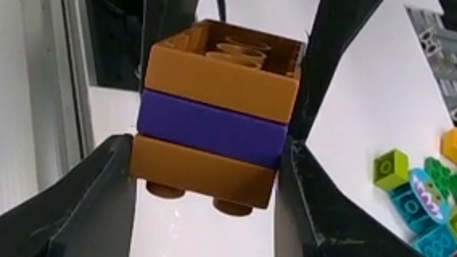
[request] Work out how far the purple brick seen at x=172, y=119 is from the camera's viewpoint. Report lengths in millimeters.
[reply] 135 mm.
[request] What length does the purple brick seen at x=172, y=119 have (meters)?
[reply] 0.031 m.
